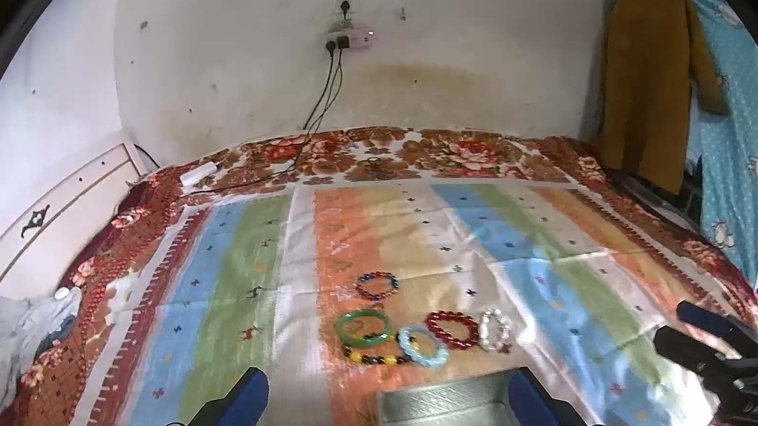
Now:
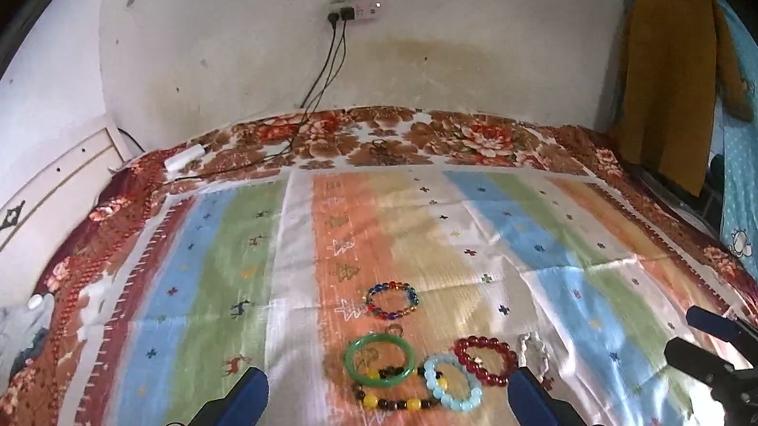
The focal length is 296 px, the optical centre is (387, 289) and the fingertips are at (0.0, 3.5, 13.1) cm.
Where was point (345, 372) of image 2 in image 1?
[337, 337]
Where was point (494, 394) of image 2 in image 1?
[457, 354]
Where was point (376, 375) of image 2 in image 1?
[361, 339]
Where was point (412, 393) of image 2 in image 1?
[389, 352]
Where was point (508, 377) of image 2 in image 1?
[469, 343]
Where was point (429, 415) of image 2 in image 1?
[402, 368]
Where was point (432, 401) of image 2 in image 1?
[405, 358]
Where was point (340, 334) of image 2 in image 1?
[334, 310]
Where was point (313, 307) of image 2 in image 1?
[313, 292]
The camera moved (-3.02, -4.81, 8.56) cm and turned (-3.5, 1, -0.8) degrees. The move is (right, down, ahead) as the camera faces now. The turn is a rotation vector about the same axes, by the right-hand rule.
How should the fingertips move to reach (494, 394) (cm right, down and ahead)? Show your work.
Same point in image 1: (457, 354)
Lens distortion: too large to triangulate
Depth ≈ 28.3 cm
Right of the camera ≈ 11.2 cm
Down from the camera ≈ 11.1 cm
Offset = (right, down, depth) − fingertips = (11.2, 11.1, 28.3) − (0.0, 3.5, 13.1) = (11.2, 7.6, 15.2) cm
If I closed now, would that point be between the fingertips? no
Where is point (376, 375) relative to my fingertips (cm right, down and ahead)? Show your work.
Same point in image 1: (361, 339)
Lens distortion: small
Without the rotation = (361, 339) rotated by (3.5, -1, 0.8) degrees = (355, 320)
Parallax in y = 320 − 375 = -55 px
Pixels from centre = 320 − 289 = 31 px
Depth = (focal length × move down − pixels from centre × move ahead) / parallax = (296 × (-4.81) − 31 × 8.56) / (-55) = (-1423.76 − 265.36) / (-55) = -1689.12 / (-55) = 30.7 cm
Right of the camera ≈ -1.2 cm
Down from the camera ≈ 9.3 cm
Offset = (right, down, depth) − fingertips = (-1.2, 9.3, 30.7) − (0.0, 3.5, 13.1) = (-1.2, 5.8, 17.6) cm
If I closed now, would that point be between the fingertips? no
